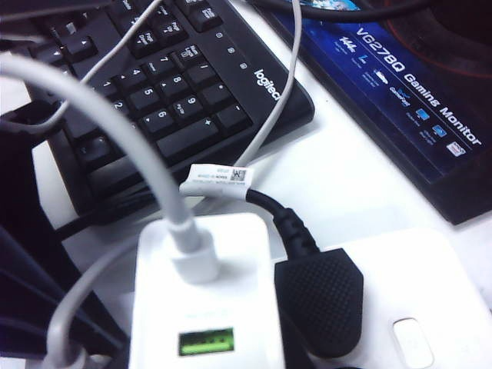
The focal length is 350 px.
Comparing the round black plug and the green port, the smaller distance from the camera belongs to the green port.
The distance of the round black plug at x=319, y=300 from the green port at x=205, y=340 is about 0.058 metres.
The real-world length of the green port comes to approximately 0.013 metres.
